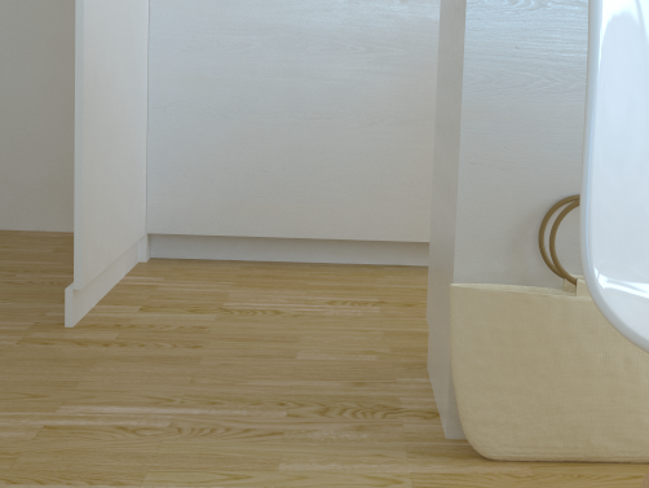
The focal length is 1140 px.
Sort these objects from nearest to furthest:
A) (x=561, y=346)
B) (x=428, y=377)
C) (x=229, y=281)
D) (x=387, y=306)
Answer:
(x=561, y=346)
(x=428, y=377)
(x=387, y=306)
(x=229, y=281)

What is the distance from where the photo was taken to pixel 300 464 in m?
2.07

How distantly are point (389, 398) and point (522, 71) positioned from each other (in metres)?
0.79

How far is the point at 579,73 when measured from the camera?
210 centimetres

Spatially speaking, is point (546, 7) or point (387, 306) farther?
point (387, 306)

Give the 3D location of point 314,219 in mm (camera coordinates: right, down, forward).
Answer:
(-31, -85, 3972)

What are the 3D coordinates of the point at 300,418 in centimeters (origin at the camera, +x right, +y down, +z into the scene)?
(-5, 35, 233)

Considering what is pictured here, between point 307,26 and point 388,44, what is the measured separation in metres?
0.28

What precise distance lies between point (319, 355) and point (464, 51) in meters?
1.00

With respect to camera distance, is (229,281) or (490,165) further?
(229,281)

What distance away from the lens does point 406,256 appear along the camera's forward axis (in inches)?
161

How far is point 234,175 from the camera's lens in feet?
13.0

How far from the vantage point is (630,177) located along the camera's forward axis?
114 cm

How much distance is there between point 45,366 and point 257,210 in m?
1.41

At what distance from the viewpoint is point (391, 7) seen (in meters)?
3.85

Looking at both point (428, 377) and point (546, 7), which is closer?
point (546, 7)

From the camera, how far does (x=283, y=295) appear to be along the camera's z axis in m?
3.51

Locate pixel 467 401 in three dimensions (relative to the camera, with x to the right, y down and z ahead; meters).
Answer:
(0.26, 0.29, 2.08)

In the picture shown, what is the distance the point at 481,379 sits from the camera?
206cm

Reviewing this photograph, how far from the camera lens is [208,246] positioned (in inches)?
161

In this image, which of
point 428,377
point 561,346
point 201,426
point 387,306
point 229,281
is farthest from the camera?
point 229,281

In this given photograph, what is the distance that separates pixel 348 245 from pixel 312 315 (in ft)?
2.79

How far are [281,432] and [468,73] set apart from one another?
777 mm
